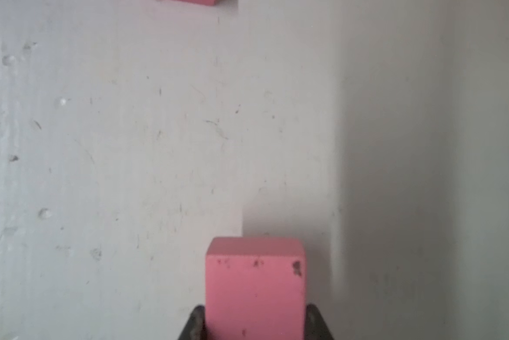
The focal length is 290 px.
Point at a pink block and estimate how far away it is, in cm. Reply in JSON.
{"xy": [256, 270], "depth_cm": 8.3}
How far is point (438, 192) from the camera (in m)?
0.145
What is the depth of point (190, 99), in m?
0.115
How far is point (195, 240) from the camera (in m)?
0.115
